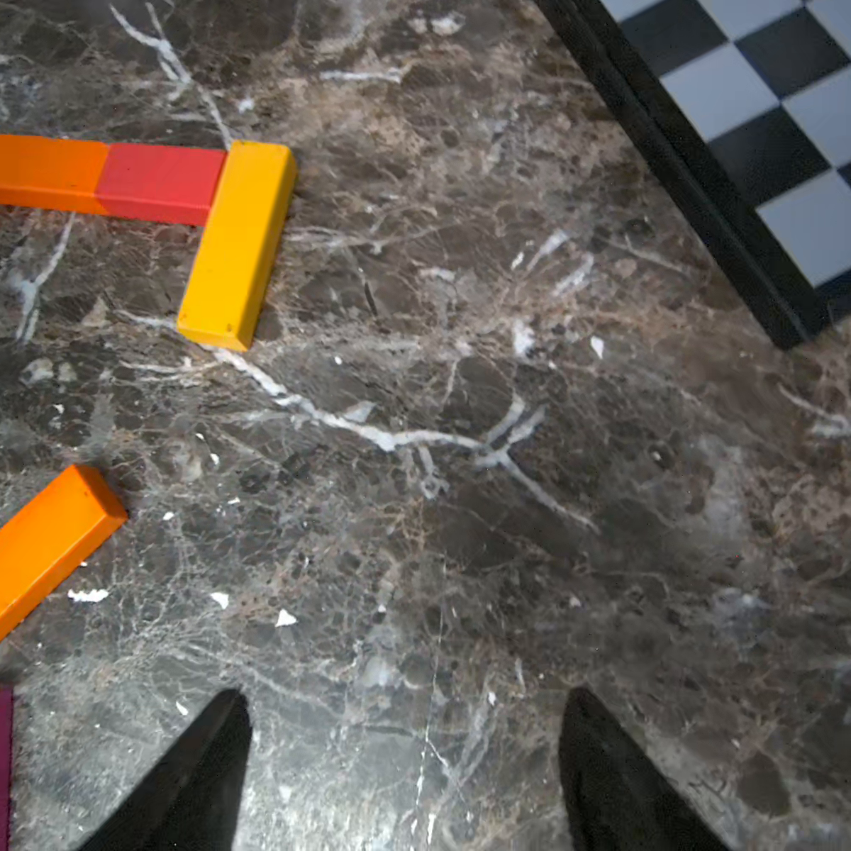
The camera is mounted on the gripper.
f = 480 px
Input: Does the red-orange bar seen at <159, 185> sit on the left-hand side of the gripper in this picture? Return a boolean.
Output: true
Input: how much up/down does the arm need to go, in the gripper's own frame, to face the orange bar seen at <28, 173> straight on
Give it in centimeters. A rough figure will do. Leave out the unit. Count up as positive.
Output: 9
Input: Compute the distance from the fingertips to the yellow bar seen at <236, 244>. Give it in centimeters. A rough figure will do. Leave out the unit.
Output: 19
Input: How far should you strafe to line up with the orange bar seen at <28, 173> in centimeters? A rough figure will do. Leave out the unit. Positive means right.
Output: -19
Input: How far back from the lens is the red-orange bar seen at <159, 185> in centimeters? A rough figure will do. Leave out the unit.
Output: 22
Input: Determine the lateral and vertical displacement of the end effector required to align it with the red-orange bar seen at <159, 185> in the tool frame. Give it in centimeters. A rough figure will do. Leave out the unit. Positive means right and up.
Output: (-11, 9)
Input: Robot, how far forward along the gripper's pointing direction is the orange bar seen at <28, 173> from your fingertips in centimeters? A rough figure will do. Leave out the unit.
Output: 20
